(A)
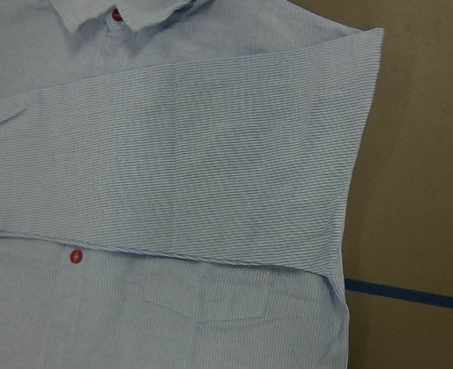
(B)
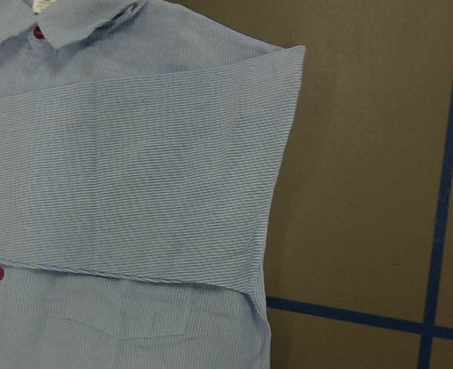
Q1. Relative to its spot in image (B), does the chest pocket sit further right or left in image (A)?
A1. Right.

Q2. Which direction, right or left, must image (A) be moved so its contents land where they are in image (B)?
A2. Left.

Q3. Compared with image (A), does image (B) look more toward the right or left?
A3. Right.

